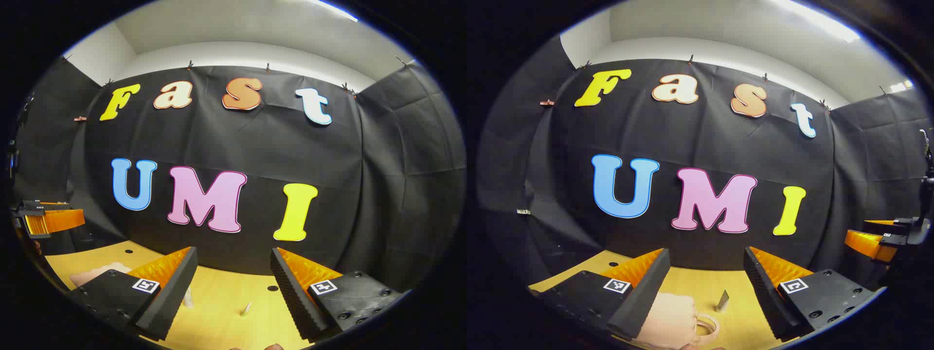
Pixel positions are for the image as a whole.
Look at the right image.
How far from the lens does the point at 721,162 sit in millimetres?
689

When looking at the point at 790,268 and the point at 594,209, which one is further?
the point at 594,209

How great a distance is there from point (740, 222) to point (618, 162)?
65.3cm

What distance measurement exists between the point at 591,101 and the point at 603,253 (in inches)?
40.20

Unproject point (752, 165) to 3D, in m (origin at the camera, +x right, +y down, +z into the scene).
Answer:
(0.242, -0.054, 0.698)

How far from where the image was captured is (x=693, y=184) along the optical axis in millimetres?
677

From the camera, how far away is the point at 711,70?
741mm

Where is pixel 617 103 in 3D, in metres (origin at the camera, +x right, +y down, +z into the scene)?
(-0.457, -0.445, 0.680)

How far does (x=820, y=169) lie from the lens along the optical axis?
28.08 inches

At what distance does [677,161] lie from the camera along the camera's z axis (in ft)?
2.22

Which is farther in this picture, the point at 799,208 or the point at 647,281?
the point at 799,208

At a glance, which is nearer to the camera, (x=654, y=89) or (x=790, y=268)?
(x=790, y=268)

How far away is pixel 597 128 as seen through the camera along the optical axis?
66.1 centimetres

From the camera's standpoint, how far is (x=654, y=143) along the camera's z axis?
679 millimetres

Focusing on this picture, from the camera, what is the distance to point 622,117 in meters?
0.67

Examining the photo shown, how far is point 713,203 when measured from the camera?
674mm

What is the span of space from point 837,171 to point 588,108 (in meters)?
1.58

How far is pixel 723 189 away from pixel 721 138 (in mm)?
269

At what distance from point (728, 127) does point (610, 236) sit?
0.88 meters

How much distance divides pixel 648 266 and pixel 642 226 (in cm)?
65.2

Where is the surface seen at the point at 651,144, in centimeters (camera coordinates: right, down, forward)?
(-22.5, -15.8, 67.8)
